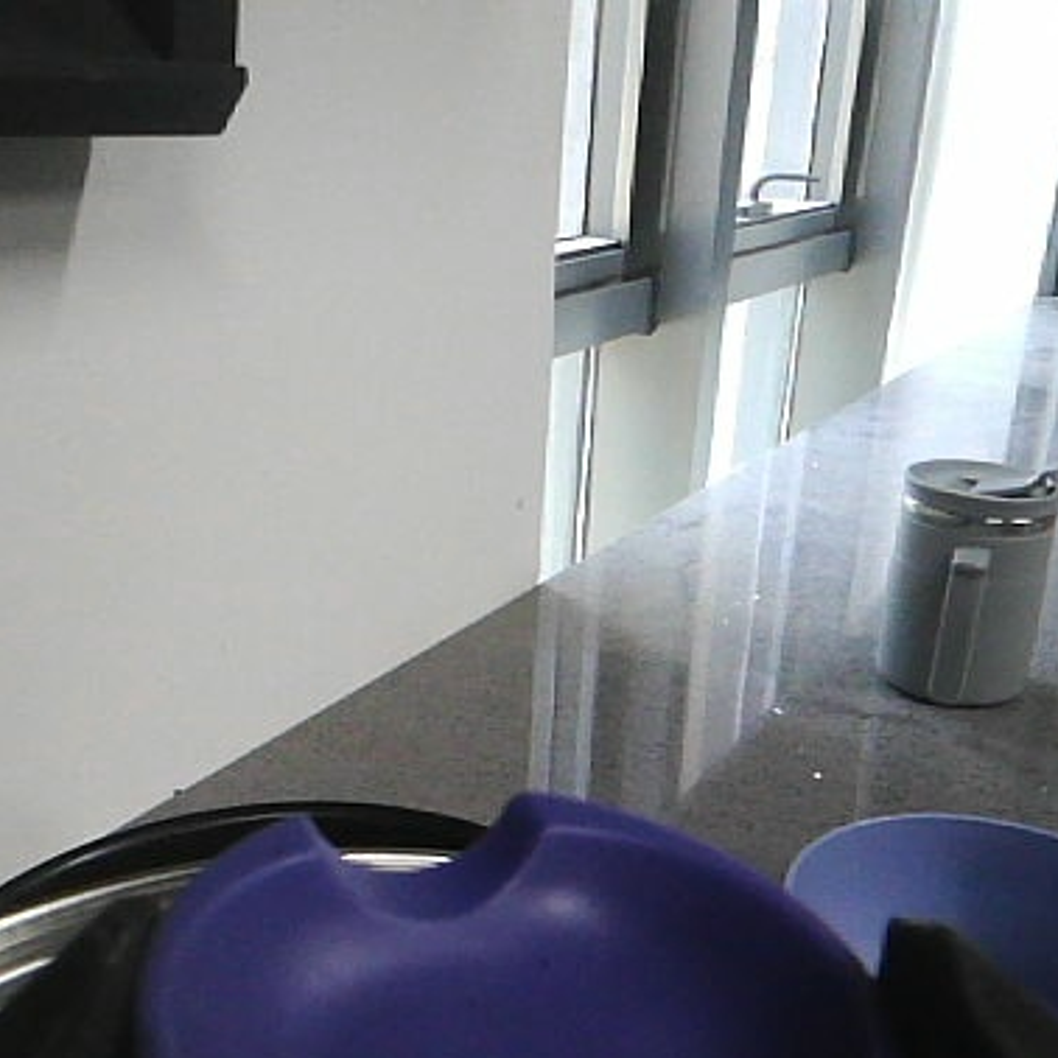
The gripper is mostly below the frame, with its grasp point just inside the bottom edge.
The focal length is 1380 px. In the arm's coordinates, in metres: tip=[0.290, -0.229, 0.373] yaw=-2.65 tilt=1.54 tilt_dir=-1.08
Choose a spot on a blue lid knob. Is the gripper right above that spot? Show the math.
Blue lid knob: pixel (480, 1023)
Spot straight below the gripper: (528, 1007)
Error right in the picture ≈ -0.003 m
Error up in the picture ≈ -0.010 m
Picture right, in the arm's axes = (cos(yaw), sin(yaw)) = (cos(-2.65), sin(-2.65)) = (-0.882, -0.472)
Picture up, in the arm's axes = (-sin(yaw), cos(yaw)) = (0.472, -0.882)
Move = error right × picture right + error up × picture up = -0.003 × (-0.882, -0.472) + (-0.010) × (0.472, -0.882) = (-0.002, 0.010) m
New position = tip + move = (0.290, -0.229) + (-0.002, 0.010) = (0.288, -0.219) m
Length of the move = √((-0.002)² + 0.010²) = 0.010 m
Lined up (within 0.02 m)? 0.010 < 0.02, so yes
